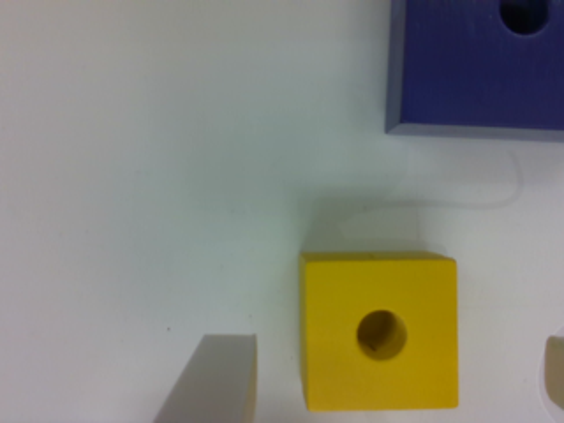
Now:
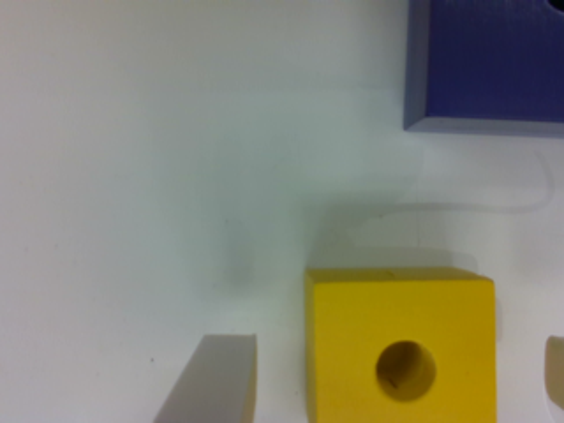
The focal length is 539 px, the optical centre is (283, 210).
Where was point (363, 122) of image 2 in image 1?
[352, 127]
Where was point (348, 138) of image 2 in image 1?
[338, 141]
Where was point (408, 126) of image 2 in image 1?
[388, 130]
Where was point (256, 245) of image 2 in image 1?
[258, 232]
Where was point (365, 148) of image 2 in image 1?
[354, 150]
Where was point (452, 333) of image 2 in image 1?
[421, 304]
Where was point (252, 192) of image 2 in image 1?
[256, 187]
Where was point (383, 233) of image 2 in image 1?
[368, 223]
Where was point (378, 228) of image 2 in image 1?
[364, 218]
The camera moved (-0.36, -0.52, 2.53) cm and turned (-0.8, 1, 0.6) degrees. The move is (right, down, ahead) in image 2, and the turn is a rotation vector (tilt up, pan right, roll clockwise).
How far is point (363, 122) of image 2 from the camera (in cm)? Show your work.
Match in image 1: (352, 127)
Lens distortion: small
With the camera's turn undone = (352, 127) rotated by (0.8, -1, -0.6) degrees = (342, 119)
Disparity in x = 342 - 363 = -21 px
Pixels from centre = 342 - 283 = 59 px
Depth = (focal length * move right - pixels from centre * move ahead) / disparity = (539 * (-0.36) - 59 * 2.53) / (-21) = (-194.04 - 149.27) / (-21) = -343.31 / (-21) = 16.3 cm
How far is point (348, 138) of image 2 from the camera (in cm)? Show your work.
Match in image 1: (338, 141)
Lens distortion: small
With the camera's turn undone = (338, 141) rotated by (0.8, -1, -0.6) degrees = (328, 133)
Disparity in x = 328 - 348 = -20 px
Pixels from centre = 328 - 283 = 45 px
Depth = (focal length * move right - pixels from centre * move ahead) / disparity = (539 * (-0.36) - 45 * 2.53) / (-20) = (-194.04 - 113.85) / (-20) = -307.89 / (-20) = 15.4 cm
